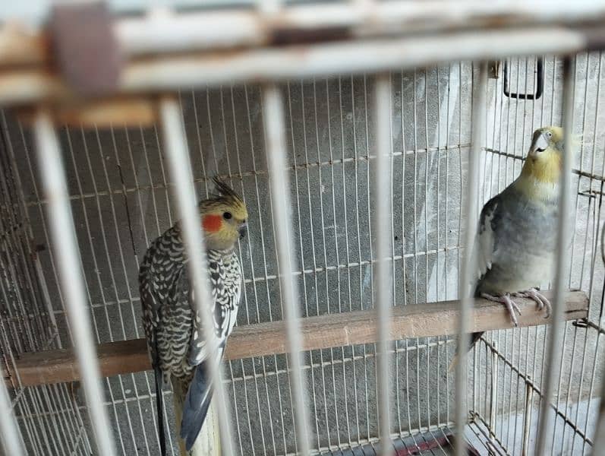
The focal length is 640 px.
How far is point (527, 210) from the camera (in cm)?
51.0
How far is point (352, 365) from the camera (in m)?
0.69
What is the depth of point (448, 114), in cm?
61.6
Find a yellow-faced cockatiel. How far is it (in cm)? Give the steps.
Location: (182, 311)
Opposite edges: (164, 452), (216, 178)
Size in the image = sqrt((216 - 164)**2 + (452 - 178)**2) = 279 px
Actual size ~ 22.0 cm
Depth = focal length * actual size / size in the image = 640 * 22.0 / 279 = 50.5 cm
